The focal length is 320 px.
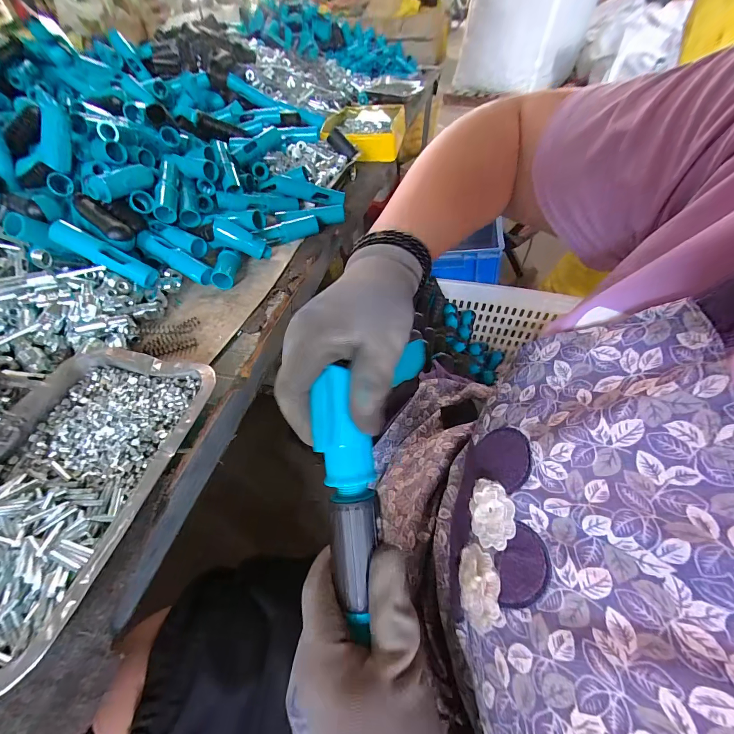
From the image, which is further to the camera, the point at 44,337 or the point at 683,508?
the point at 44,337

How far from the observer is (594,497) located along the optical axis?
155 millimetres

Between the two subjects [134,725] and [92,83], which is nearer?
[134,725]

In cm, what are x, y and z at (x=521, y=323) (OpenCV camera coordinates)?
(47.4, -13.3, 97.6)

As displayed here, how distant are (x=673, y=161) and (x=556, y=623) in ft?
0.863

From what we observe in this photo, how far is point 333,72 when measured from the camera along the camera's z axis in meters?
1.653

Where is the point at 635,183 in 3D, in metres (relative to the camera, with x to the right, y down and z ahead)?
(0.175, -0.120, 0.208)

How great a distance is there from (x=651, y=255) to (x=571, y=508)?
15.7 centimetres

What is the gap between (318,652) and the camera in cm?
16.3

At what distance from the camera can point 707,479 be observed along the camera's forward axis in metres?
0.136

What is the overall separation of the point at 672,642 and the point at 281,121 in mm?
1164

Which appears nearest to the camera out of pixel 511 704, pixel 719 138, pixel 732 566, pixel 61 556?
pixel 732 566

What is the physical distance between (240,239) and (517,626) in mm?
543

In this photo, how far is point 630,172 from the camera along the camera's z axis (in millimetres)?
208

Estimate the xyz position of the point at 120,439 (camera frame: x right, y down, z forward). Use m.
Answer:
(-0.232, 0.068, 0.299)

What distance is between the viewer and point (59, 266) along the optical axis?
17.71 inches

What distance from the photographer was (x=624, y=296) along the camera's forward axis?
0.626 feet

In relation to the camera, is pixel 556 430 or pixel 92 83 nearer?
pixel 556 430

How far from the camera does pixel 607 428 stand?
16.2 cm

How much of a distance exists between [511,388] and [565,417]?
46mm

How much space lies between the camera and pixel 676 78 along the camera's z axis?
0.650 feet

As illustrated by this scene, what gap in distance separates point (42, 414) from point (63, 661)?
0.741ft

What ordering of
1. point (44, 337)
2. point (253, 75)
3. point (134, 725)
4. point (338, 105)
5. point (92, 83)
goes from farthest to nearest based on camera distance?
point (338, 105)
point (253, 75)
point (92, 83)
point (44, 337)
point (134, 725)
